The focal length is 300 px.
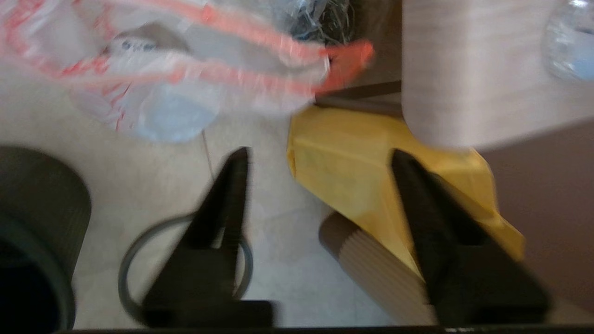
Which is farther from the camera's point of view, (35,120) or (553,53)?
(35,120)

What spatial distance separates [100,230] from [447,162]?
21.80 inches

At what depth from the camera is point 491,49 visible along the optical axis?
22.0 cm

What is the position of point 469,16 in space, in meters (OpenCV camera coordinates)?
(0.122, -0.108, 0.210)

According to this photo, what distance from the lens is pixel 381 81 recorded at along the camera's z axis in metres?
0.633

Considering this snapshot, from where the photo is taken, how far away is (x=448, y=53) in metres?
0.227

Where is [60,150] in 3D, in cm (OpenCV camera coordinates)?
(-37.1, -3.0, 45.9)

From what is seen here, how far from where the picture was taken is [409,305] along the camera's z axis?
467mm

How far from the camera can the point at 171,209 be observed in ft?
1.812

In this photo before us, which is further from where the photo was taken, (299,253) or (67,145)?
(299,253)

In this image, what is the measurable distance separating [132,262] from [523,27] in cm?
64.4

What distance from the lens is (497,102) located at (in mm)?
238

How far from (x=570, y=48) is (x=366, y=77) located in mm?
417

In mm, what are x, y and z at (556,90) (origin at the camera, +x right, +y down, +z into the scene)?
(223, -68, 254)

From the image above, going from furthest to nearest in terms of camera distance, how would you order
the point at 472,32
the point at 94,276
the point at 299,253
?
1. the point at 299,253
2. the point at 94,276
3. the point at 472,32

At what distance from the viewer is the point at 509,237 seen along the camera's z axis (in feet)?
1.285

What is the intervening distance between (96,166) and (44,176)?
101 mm

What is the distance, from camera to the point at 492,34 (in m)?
0.216

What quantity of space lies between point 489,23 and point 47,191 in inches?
18.81

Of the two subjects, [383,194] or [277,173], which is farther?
[277,173]

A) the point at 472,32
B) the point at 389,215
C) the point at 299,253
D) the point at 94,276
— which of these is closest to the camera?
the point at 472,32

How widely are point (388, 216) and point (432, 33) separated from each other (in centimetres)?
27.0

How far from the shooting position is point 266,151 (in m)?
0.597
